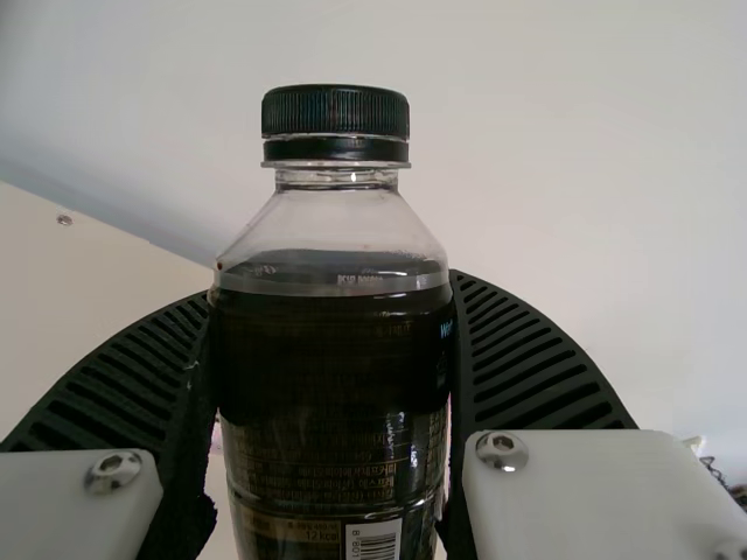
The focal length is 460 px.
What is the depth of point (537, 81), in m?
0.521
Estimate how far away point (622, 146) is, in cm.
58.2
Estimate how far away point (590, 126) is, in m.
0.561
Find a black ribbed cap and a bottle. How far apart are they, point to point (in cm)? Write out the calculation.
Black ribbed cap: at (369, 117), depth ≈ 10.1 cm
Bottle: at (333, 335), depth ≈ 9.2 cm
Offset in the image plane ≈ 4.8 cm
Depth offset = 10.1 - 9.2 = 0.9 cm
Straight-line distance = √(offset in the image plane² + depth offset²) = √(4.8² + 0.9²) = 4.9 cm
